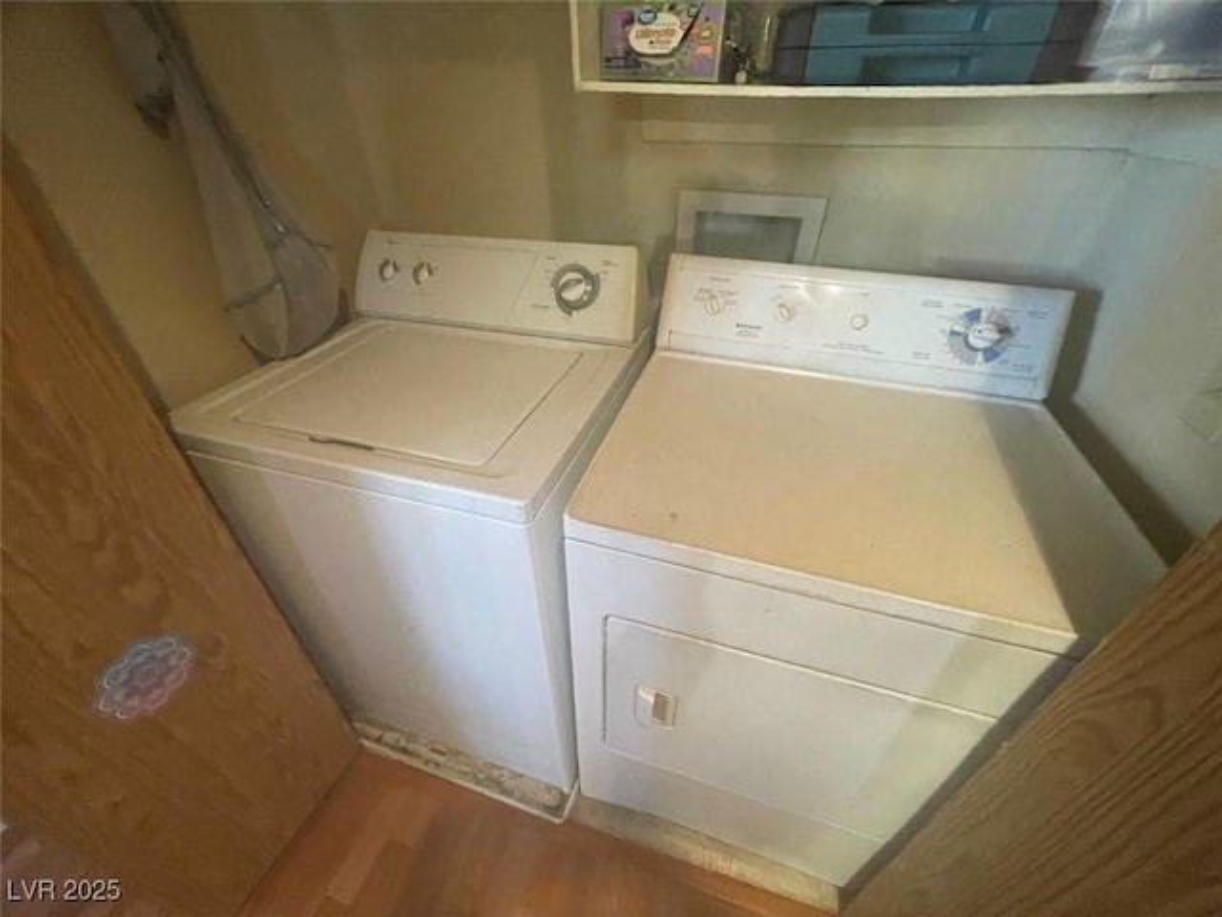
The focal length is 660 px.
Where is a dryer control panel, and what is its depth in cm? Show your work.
Location: (867, 323)
Opposite edges: (665, 300), (1058, 346)
Size in pixels = √((1058 - 665)² + (346 - 300)²) = 396 px
Physical size ≈ 62.1 cm
Depth = focal length × physical size / size in pixels = 660 × 62.1 / 396 = 103.5 cm
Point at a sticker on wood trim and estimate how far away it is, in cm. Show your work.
Location: (144, 677)
Opposite edges: (100, 713), (189, 644)
Size in pixels = √((189 - 100)² + (713 - 644)²) = 113 px
Physical size ≈ 15.1 cm
Depth = focal length × physical size / size in pixels = 660 × 15.1 / 113 = 88.2 cm
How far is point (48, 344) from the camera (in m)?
0.70
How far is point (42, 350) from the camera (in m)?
0.70
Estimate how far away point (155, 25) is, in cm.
88.2
